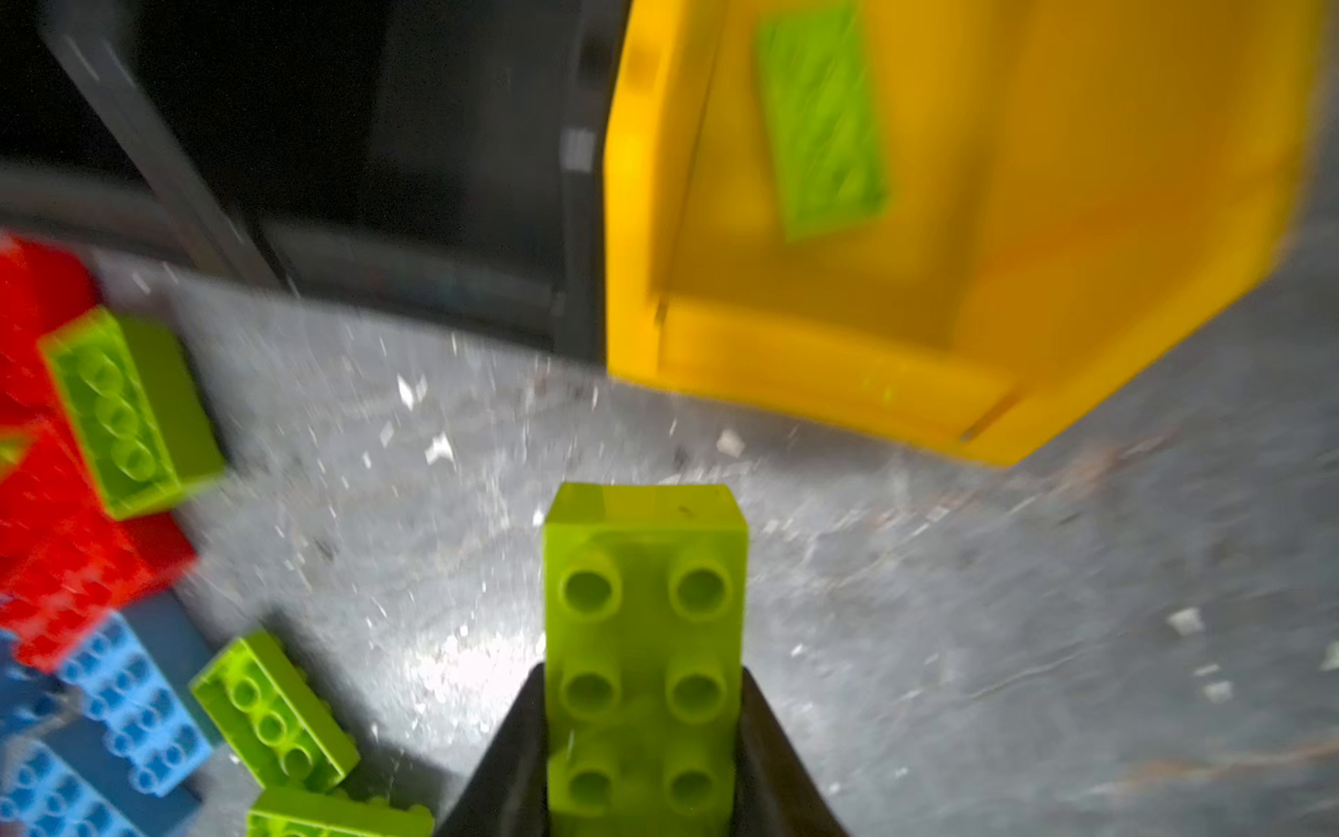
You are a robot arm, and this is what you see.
- The yellow container at column 1095, row 134 is fixed in place; which horizontal direction should the lime green brick at column 253, row 692 be shifted to reach it?
[a] right
[b] left
- [a]
- To end up at the yellow container at column 1095, row 134, should the blue brick at column 132, row 667 be nudged left or right?
[a] left
[b] right
- [b]
- Does the lime green brick at column 253, row 692 come in narrower than 0.09 m?
[a] No
[b] Yes
- [b]
- In comparison to the lime green brick at column 253, row 692, how is the yellow container at column 1095, row 134 placed relative to the camera: farther or closer?
[a] farther
[b] closer
- [b]
- Imagine the robot picked up the blue brick at column 132, row 667 and placed it at the yellow container at column 1095, row 134. Would it have moved the object closer to the camera or farther from the camera?
[a] farther
[b] closer
- [b]
- Vertically in the image, from the yellow container at column 1095, row 134 to the blue brick at column 132, row 667: up or down?
[a] down
[b] up
- [a]
- Up or down in the image: which way must the yellow container at column 1095, row 134 move to reach the lime green brick at column 253, row 692?
[a] up
[b] down
- [b]
